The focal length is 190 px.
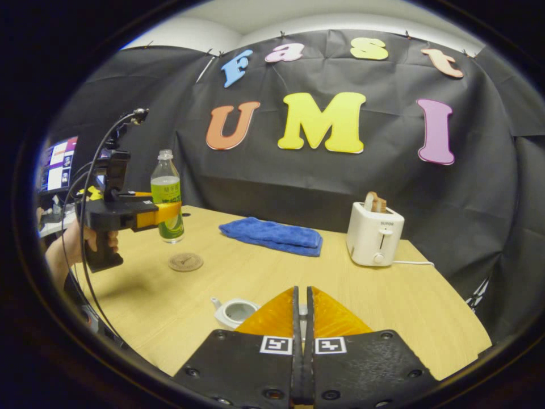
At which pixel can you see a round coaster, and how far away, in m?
(185, 262), 0.409 m

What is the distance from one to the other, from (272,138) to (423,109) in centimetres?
64.4

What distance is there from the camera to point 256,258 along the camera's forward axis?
47.4cm

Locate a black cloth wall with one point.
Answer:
(480, 188)

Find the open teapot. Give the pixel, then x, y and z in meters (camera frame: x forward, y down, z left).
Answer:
(235,311), at (0.216, 0.174, 0.062)

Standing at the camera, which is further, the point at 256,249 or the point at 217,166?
the point at 217,166

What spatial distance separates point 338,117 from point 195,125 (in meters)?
0.791

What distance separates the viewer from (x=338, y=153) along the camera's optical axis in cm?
62.0

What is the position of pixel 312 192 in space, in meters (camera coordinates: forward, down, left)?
(0.684, -0.054, -0.153)

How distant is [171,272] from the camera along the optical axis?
353 millimetres

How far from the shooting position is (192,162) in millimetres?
931

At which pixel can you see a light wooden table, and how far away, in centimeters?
(282, 272), 41.0 centimeters

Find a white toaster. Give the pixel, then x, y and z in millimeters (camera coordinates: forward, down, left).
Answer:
(376,234), at (396, 87, -258)

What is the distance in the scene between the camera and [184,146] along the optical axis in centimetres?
93.1

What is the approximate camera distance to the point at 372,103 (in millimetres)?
512

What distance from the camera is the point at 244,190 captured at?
2.694 ft

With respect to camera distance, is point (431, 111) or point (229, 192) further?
point (229, 192)

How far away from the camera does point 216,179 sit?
0.887m

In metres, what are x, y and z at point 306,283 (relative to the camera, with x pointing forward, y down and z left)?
(0.367, 0.201, -0.070)

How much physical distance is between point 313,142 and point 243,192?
1.296 feet

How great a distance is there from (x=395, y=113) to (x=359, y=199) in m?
0.417

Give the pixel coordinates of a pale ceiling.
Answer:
(259, 13)

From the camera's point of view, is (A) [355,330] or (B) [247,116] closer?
(A) [355,330]
